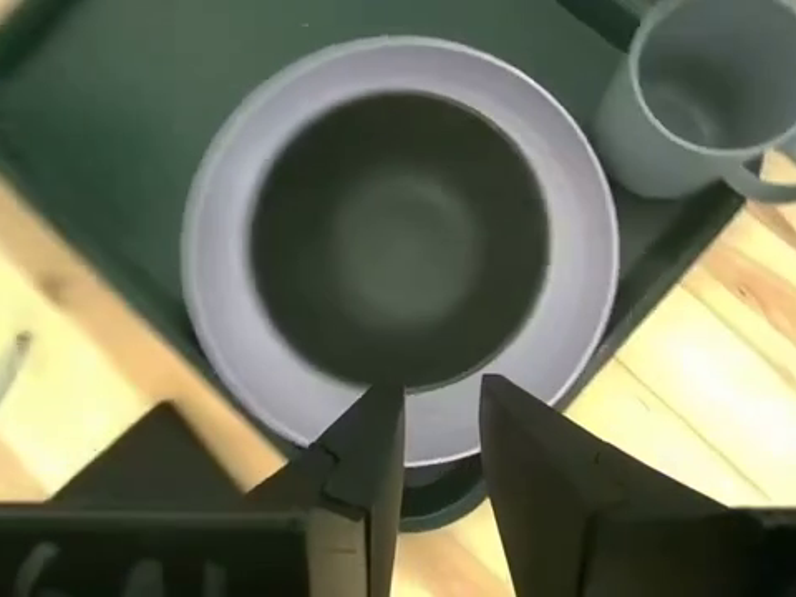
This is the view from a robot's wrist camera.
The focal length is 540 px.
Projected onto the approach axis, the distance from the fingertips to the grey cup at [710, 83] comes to 0.246 m.
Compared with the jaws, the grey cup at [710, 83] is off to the right.
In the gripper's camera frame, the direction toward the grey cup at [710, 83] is up.
